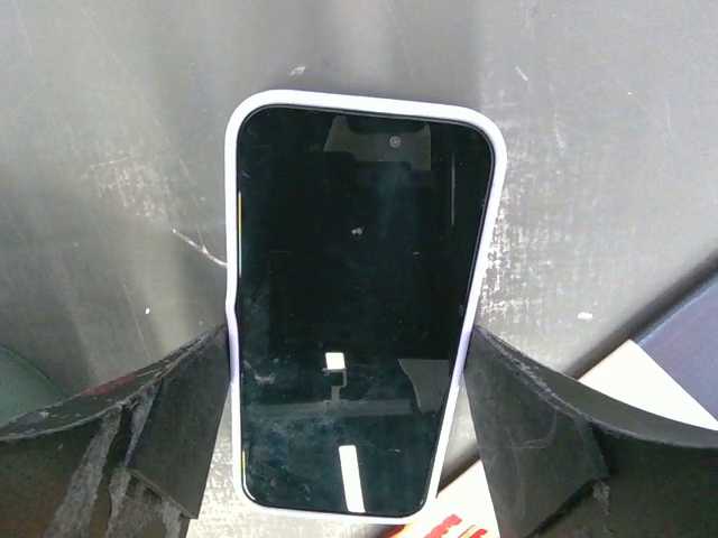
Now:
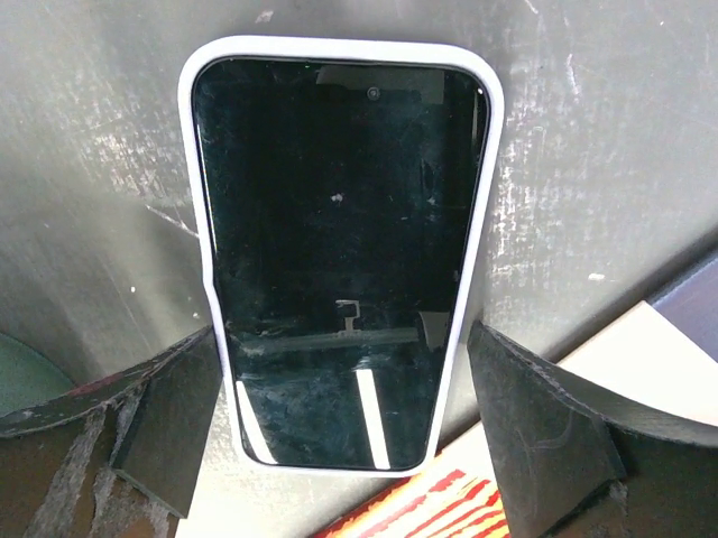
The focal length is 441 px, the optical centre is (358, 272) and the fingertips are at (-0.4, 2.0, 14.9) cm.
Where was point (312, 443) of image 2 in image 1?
[312, 482]
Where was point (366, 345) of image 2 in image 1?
[373, 377]
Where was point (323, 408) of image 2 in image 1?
[327, 443]
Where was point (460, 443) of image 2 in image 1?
[457, 484]
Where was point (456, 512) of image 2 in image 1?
out of view
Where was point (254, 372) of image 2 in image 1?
[262, 402]
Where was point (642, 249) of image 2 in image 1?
[625, 290]
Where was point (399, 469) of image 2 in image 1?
[398, 514]
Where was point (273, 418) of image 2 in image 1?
[275, 453]
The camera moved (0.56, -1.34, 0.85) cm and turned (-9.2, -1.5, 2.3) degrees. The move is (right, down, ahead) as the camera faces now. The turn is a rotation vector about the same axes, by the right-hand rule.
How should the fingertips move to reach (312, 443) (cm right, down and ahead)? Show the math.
Match in image 1: (312, 482)
Lens distortion: small
With the camera's turn undone = (312, 482) rotated by (9.2, 1.5, -2.3) degrees = (333, 402)
Parallax in y = 402 - 443 = -41 px
Pixels from centre = 402 - 272 = 130 px
Depth = (focal length * move down - pixels from centre * move ahead) / parallax = (441 * (-1.34) - 130 * 0.85) / (-41) = (-590.94 - 110.5) / (-41) = -701.44 / (-41) = 17.1 cm
Right of the camera = (x - centre x) * depth / focal length = (312 - 358) * 17.1 / 441 = -1.8 cm
Down from the camera = (y - centre y) * depth / focal length = (443 - 272) * 17.1 / 441 = 6.6 cm
From the fingertips = (right, down, depth) - fingertips = (-1.8, 6.6, 17.1) - (-0.4, 2.0, 14.9) = (-1.4, 4.6, 2.2) cm
Would the fingertips close on that exact spot? no
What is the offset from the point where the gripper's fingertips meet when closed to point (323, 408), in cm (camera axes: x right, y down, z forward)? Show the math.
Match in image 1: (327, 443)
Lens distortion: small
With the camera's turn undone = (327, 443) rotated by (9.2, 1.5, -2.3) degrees = (345, 366)
Parallax in y = 366 - 408 = -42 px
Pixels from centre = 366 - 272 = 94 px
Depth = (focal length * move down - pixels from centre * move ahead) / parallax = (441 * (-1.34) - 94 * 0.85) / (-42) = (-590.94 - 79.9) / (-42) = -670.84 / (-42) = 16.0 cm
Right of the camera = (x - centre x) * depth / focal length = (323 - 358) * 16.0 / 441 = -1.3 cm
Down from the camera = (y - centre y) * depth / focal length = (408 - 272) * 16.0 / 441 = 4.9 cm
From the fingertips = (right, down, depth) - fingertips = (-1.3, 4.9, 16.0) - (-0.4, 2.0, 14.9) = (-0.9, 2.9, 1.1) cm
Would the fingertips close on that exact spot? no
